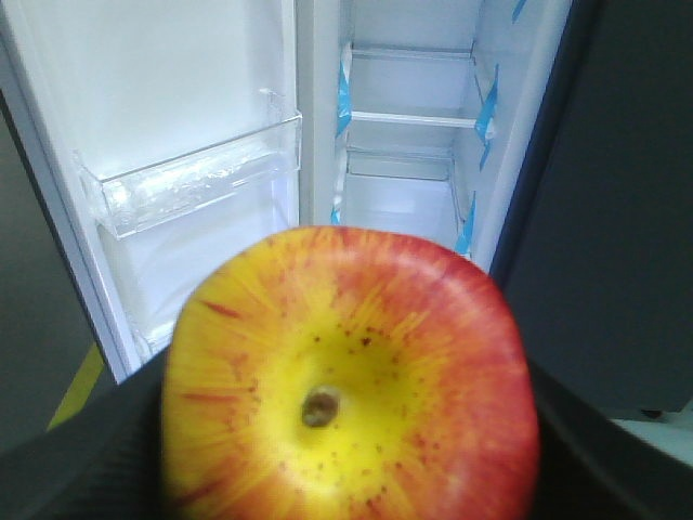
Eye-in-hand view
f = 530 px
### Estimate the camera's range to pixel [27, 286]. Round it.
roughly 1.53 m

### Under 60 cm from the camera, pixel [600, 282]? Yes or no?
no

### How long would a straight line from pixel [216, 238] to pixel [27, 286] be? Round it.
roughly 1.01 m

